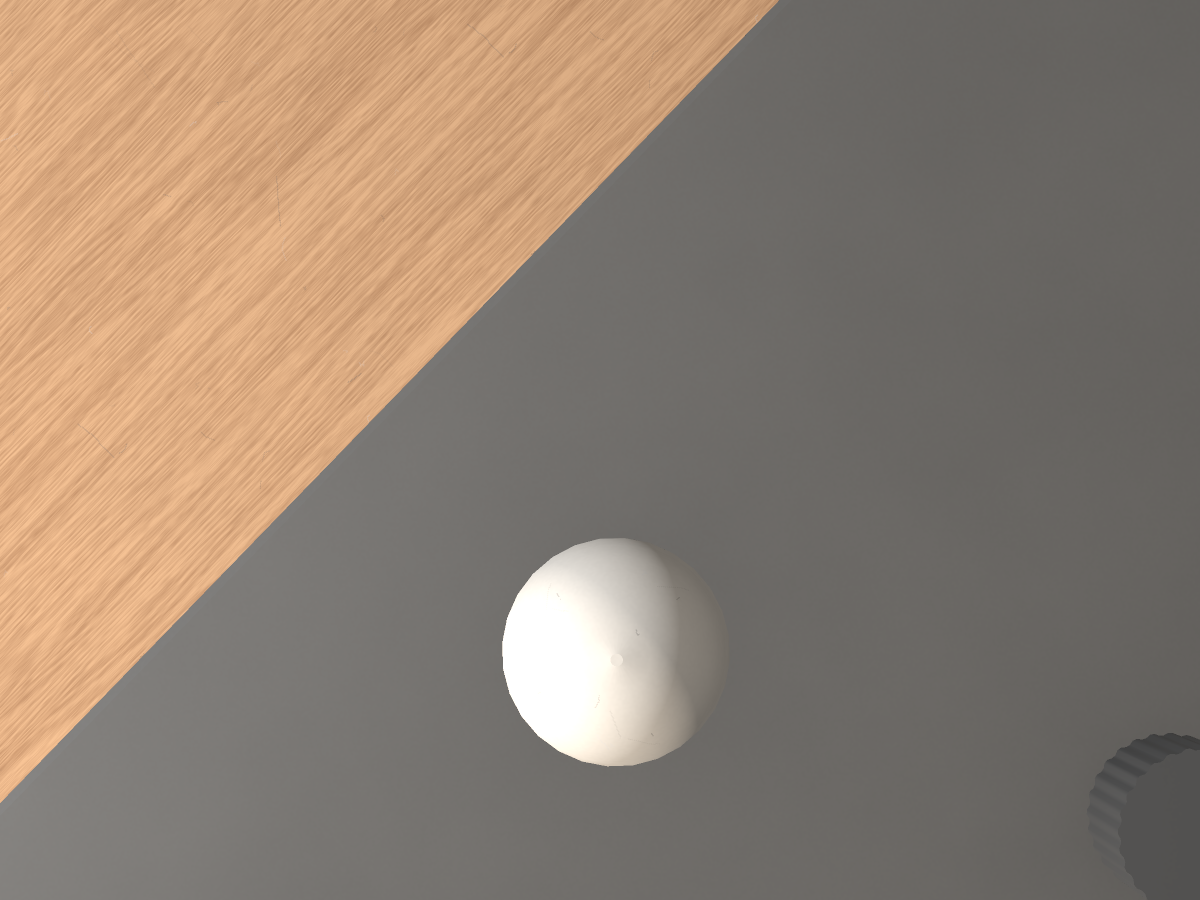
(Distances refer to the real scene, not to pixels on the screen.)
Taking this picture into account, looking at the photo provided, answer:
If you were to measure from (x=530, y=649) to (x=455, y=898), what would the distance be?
65 millimetres

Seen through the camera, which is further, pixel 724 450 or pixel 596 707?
pixel 724 450

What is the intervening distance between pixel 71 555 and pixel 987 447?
34.69 inches

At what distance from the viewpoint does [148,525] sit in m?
1.18

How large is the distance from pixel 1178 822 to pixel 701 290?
13.7 centimetres

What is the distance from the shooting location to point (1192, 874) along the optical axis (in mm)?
364

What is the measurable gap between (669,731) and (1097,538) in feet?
0.33

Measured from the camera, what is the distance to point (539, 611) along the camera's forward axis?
35.4 cm

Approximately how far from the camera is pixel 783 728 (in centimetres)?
38.8

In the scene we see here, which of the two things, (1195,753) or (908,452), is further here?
(908,452)

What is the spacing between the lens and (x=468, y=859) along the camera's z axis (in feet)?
1.27

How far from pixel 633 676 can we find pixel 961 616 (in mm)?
79

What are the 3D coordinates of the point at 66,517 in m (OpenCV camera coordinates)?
(-0.322, 0.041, 1.175)

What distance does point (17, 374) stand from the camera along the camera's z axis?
3.863ft

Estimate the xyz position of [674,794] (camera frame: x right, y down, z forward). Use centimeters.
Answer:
(1.5, 6.9, 38.8)

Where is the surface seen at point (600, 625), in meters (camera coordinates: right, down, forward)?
(0.000, 0.031, 0.347)

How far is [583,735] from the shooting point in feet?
1.16

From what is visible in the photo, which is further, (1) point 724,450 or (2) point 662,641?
(1) point 724,450

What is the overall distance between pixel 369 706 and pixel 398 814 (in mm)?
22

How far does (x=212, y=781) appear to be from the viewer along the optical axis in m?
0.39

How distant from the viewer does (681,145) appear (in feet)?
1.28
